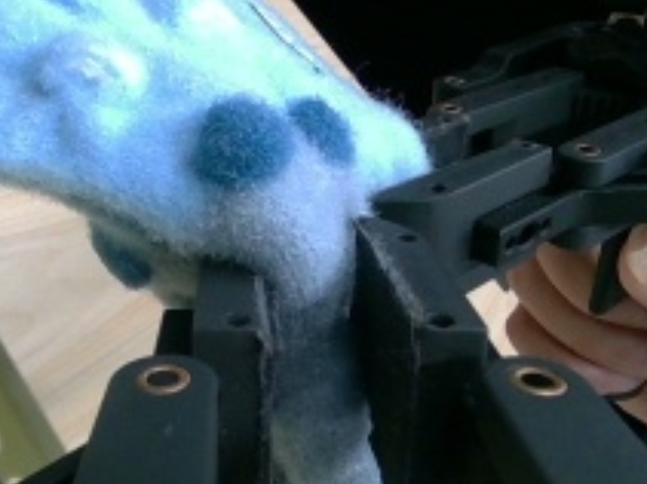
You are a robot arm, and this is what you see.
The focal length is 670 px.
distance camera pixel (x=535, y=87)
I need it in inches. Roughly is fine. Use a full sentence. Pixel (x=535, y=87) appears at a camera distance of 7 in.
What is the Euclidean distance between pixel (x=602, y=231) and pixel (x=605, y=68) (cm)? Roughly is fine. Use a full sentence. The distance from pixel (x=602, y=231) to pixel (x=605, y=68) is 6 cm.
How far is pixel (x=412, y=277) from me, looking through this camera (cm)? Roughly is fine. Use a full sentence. From the lens, pixel (x=412, y=277) is about 8 cm away.
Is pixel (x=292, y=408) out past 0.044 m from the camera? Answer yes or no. yes
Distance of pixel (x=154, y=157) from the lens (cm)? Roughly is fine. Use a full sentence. From the lens, pixel (x=154, y=157) is about 8 cm away.
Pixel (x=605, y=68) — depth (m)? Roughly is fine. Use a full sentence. The camera is separated from pixel (x=605, y=68) by 0.18 m.
